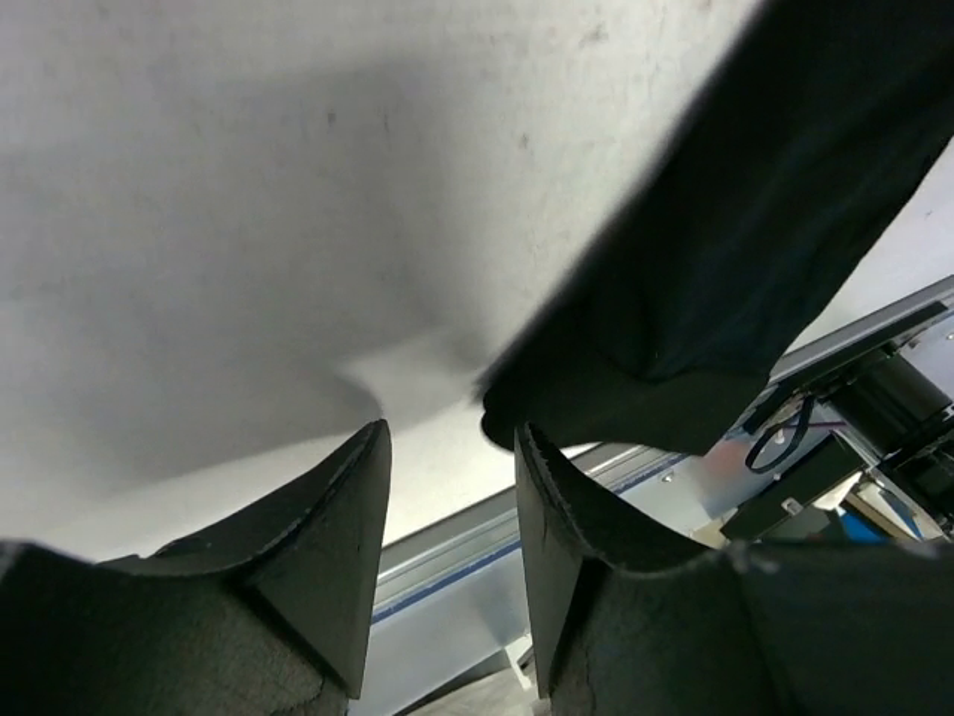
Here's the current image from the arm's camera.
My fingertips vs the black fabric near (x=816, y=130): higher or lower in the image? Lower
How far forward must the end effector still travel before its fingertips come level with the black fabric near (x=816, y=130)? ~3.0 centimetres
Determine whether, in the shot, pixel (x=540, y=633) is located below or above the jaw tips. Below
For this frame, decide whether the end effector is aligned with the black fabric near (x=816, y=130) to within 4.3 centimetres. No
